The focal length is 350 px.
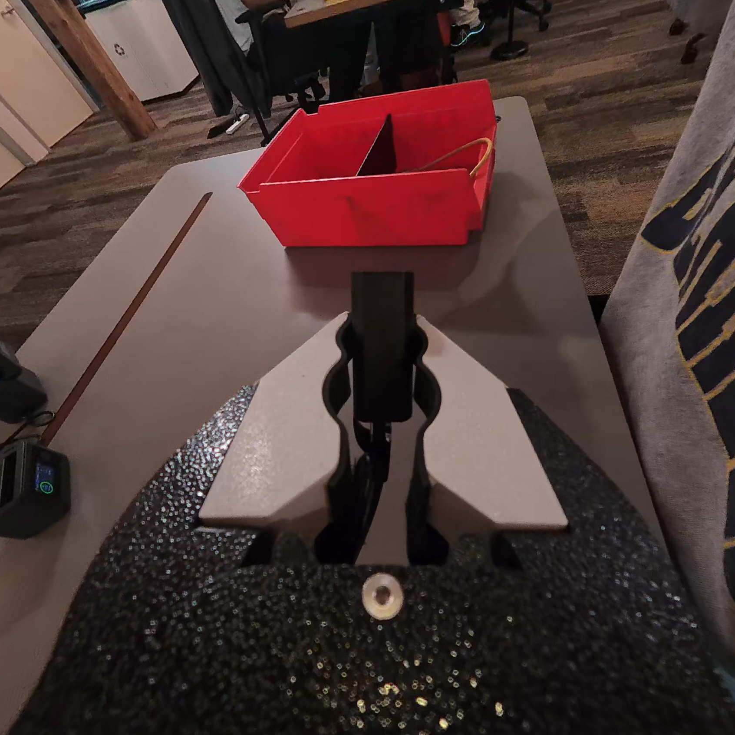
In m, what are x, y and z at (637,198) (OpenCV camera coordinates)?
(1.046, -0.655, 1.280)

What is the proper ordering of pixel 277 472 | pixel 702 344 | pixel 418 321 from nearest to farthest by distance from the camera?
pixel 277 472, pixel 418 321, pixel 702 344

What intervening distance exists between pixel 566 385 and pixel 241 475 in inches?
11.81

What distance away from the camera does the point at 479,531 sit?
6.5cm

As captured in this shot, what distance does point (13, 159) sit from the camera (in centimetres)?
332.0

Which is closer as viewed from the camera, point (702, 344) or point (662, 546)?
point (702, 344)

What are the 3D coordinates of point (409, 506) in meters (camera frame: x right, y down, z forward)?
(0.034, 0.107, 0.275)

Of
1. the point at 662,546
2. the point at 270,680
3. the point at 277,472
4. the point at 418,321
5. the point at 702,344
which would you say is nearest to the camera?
the point at 270,680

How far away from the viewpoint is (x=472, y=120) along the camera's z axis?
0.465 meters

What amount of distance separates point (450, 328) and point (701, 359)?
0.657 ft

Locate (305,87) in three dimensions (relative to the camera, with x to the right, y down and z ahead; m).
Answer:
(-0.343, -1.608, 1.942)

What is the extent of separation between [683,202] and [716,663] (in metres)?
0.296

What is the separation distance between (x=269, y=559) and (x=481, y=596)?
0.124 ft

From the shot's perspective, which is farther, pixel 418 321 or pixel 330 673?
pixel 418 321

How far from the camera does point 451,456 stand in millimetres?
76

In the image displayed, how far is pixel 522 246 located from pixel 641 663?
1.391 feet

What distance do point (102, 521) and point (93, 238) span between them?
2.552 metres

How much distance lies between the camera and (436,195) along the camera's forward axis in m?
0.365

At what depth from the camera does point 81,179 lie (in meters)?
2.870

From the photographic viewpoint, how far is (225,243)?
1.830 feet

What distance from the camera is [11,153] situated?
10.873 feet

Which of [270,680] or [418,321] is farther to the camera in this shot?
[418,321]

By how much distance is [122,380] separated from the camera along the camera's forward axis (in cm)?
43.9
